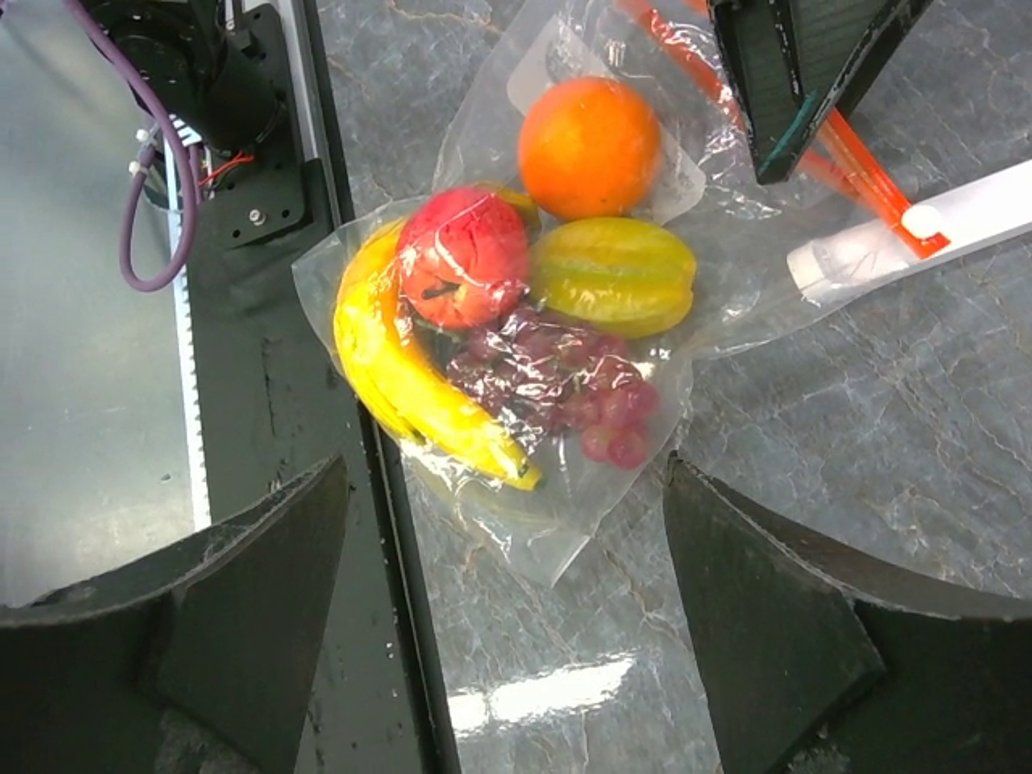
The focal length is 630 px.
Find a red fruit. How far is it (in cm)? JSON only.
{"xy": [463, 253], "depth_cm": 29.5}
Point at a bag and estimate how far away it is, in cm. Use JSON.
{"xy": [518, 318], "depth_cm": 30.1}
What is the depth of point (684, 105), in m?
0.377
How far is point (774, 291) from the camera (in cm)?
33.8
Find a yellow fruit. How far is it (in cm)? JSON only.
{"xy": [615, 273], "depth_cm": 30.5}
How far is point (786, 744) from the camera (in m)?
0.084
